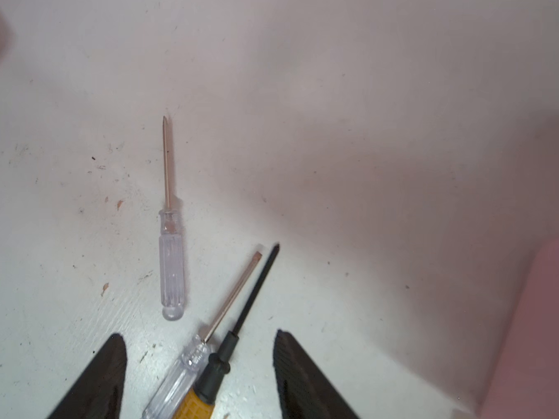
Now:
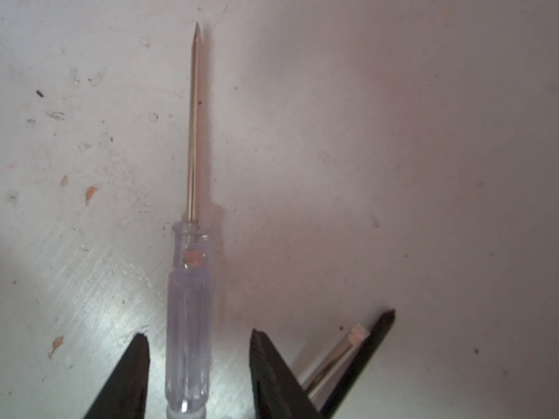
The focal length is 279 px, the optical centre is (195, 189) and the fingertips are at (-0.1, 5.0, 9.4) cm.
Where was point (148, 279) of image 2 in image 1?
[150, 245]
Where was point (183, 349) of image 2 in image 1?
[169, 274]
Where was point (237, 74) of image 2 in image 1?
[187, 136]
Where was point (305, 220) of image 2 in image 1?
[227, 202]
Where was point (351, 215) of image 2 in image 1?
[251, 197]
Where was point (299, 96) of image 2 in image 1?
[219, 142]
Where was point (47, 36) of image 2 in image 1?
[96, 130]
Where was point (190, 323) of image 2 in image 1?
[172, 260]
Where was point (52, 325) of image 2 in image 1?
[103, 277]
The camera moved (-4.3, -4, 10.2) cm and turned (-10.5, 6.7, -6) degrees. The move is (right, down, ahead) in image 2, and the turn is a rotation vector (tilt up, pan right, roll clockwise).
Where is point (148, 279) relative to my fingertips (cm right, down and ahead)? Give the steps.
In image 1: (150, 245)
Lens distortion: small
Without the rotation = (150, 245) rotated by (10.5, -6.7, 6) degrees = (114, 187)
Parallax in y = 187 − 279 = -92 px
Pixels from centre = 187 − 189 = -2 px
Depth = (focal length × move down − pixels from centre × move ahead) / parallax = (279 × (-4) − (-2) × 10.2) / (-92) = (-1116 − (-20.4)) / (-92) = -1095.6 / (-92) = 11.9 cm
Right of the camera ≈ -2.0 cm
Down from the camera ≈ 3.6 cm
Offset = (right, down, depth) − fingertips = (-2.0, 3.6, 11.9) − (-0.1, 5.0, 9.4) = (-1.9, -1.4, 2.5) cm
Between the fingers? no
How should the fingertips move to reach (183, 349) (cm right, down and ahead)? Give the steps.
In image 1: (169, 274)
Lens distortion: small
Without the rotation = (169, 274) rotated by (10.5, -6.7, 6) degrees = (131, 217)
Parallax in y = 217 − 349 = -132 px
Pixels from centre = 217 − 189 = 28 px
Depth = (focal length × move down − pixels from centre × move ahead) / parallax = (279 × (-4) − 28 × 10.2) / (-132) = (-1116 − 285.6) / (-132) = -1401.6 / (-132) = 10.6 cm
Right of the camera ≈ -0.4 cm
Down from the camera ≈ 5.7 cm
Offset = (right, down, depth) − fingertips = (-0.4, 5.7, 10.6) − (-0.1, 5.0, 9.4) = (-0.3, 0.7, 1.2) cm
Between the fingers? maybe
